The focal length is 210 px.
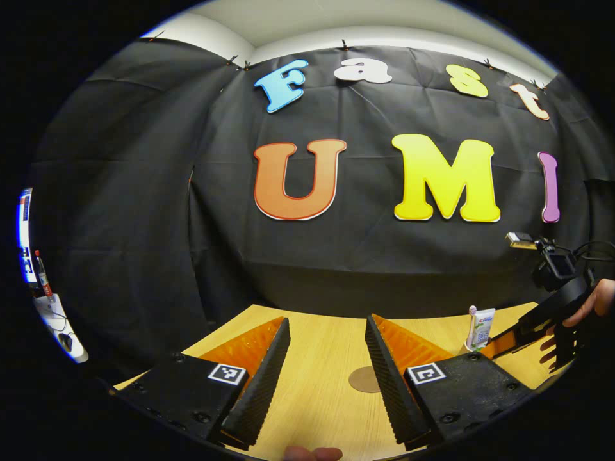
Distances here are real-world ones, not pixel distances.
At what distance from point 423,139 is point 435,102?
8.46 inches

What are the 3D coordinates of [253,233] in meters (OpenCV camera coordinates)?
(-0.169, 0.010, 0.617)

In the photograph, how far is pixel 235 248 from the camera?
24.38 inches

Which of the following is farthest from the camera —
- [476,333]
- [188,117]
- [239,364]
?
[188,117]

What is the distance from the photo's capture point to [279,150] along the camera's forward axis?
0.61 meters

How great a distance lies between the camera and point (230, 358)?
82 millimetres

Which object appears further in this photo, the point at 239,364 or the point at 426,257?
the point at 426,257

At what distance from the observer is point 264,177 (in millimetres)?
616

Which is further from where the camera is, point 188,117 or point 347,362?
point 188,117

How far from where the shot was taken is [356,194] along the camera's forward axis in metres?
0.55

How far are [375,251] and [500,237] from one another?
0.42 metres

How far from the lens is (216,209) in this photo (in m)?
0.61

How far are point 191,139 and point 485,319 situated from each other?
0.99 metres

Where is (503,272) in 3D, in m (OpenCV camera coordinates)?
(0.624, 0.156, 0.408)

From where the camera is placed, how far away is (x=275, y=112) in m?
0.64

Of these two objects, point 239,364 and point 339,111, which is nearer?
point 239,364

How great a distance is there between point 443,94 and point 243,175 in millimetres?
795

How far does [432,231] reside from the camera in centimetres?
49.1

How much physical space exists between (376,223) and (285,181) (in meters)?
0.30

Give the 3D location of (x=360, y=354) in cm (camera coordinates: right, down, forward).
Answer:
(10.9, 31.4, 36.1)

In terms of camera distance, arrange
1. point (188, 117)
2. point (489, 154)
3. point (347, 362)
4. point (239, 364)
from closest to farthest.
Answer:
point (239, 364), point (347, 362), point (489, 154), point (188, 117)

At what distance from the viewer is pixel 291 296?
0.60 m

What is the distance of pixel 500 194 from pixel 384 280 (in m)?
0.48
